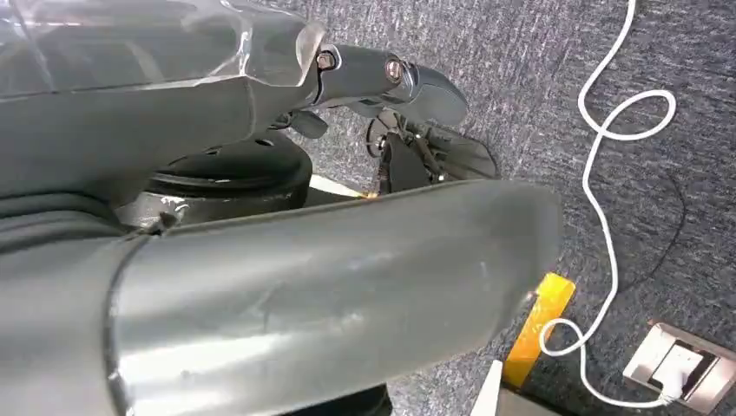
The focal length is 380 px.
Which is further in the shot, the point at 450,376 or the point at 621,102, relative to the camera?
the point at 450,376

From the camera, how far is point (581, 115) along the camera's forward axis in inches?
21.80

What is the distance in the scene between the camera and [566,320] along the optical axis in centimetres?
63.1

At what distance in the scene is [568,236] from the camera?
60.2cm

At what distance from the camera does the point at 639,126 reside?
525mm

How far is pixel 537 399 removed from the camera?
0.681 metres

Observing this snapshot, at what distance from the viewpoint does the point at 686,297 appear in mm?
548

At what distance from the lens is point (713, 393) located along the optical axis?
1.813 feet

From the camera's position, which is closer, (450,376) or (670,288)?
(670,288)

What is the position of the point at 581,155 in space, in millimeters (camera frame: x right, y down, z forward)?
(324, -82, 567)

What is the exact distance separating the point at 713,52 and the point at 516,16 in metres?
0.248

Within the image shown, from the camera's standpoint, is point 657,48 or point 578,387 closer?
point 657,48

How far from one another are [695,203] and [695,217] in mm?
20

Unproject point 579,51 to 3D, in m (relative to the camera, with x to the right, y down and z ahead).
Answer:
(0.305, -0.228, 0.536)

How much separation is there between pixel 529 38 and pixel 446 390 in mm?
681

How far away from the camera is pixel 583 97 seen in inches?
21.45

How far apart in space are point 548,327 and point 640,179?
11.09 inches

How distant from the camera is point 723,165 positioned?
495mm

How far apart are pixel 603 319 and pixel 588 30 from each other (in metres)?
0.445

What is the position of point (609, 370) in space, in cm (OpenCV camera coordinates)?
(40.3, 26.8, 62.0)

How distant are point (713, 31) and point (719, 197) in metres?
0.214
